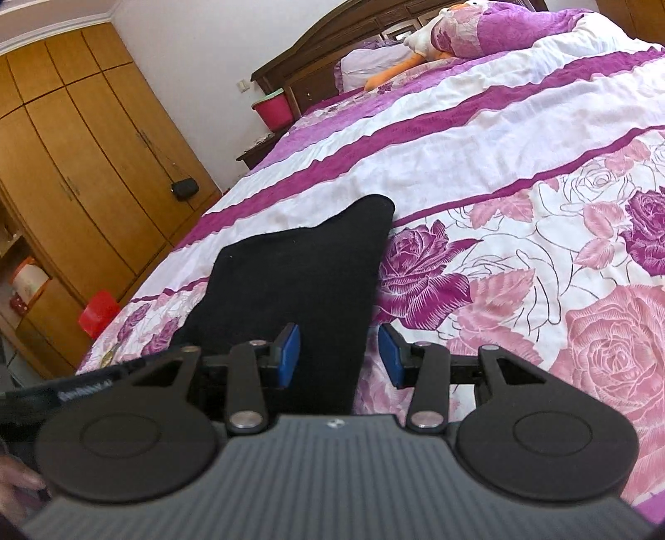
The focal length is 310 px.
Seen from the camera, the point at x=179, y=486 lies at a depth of 3.5 centimeters.
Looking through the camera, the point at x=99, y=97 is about 163.6 centimeters away.
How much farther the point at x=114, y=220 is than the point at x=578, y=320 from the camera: 156.7 centimeters.
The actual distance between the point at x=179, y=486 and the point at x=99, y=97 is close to 275.8 centimeters.
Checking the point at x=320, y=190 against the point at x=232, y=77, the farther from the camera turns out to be the point at x=232, y=77.
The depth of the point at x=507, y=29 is 65.5 centimeters.
